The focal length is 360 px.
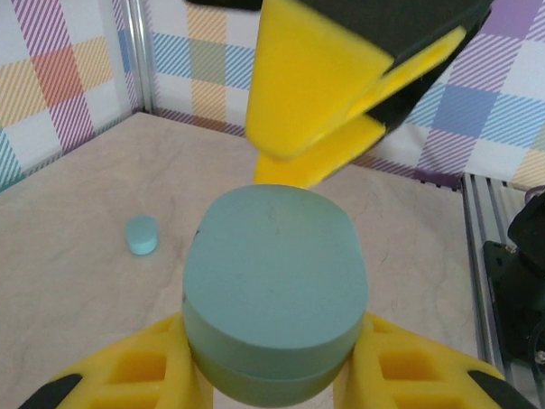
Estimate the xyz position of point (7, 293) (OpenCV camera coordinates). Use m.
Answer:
(-0.310, 0.105, 0.410)

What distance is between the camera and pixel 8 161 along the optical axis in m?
0.577

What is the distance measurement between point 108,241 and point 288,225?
0.469 m

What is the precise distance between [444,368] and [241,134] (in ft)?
2.667

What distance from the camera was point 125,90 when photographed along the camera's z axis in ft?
2.648

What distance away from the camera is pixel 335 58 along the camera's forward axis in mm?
80

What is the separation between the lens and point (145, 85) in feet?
2.717

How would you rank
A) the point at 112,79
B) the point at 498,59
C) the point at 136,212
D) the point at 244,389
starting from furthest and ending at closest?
the point at 112,79
the point at 498,59
the point at 136,212
the point at 244,389

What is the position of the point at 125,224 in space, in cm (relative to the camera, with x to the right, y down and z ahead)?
(-20.0, 2.7, 48.0)

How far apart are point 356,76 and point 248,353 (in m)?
0.063

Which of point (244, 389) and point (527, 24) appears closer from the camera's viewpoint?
point (244, 389)

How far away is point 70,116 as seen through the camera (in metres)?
0.676

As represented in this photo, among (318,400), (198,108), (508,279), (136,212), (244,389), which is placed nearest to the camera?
(244,389)

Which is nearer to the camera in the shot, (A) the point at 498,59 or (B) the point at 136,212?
(B) the point at 136,212

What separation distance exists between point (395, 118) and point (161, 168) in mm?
546

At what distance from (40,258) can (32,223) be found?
0.261 ft

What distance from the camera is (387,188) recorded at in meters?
0.646

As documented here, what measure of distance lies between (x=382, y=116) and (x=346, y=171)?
0.532m

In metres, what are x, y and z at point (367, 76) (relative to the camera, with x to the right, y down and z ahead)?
(0.021, -0.029, 0.079)

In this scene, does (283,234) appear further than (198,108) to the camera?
No

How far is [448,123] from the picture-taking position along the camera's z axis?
67.2 cm

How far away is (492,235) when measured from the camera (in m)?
0.563

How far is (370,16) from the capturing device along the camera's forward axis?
7.9 cm
